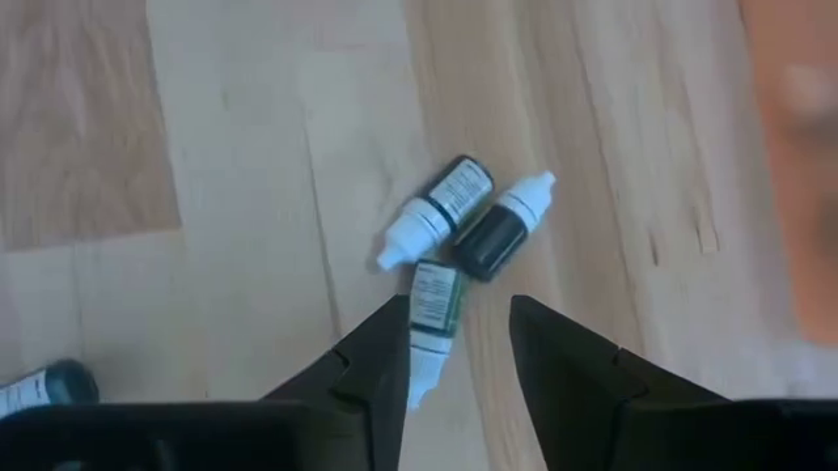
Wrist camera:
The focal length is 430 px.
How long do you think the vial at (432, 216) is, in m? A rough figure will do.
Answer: 0.05 m
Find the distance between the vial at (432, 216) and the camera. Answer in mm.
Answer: 141 mm
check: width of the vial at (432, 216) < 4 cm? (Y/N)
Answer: Y
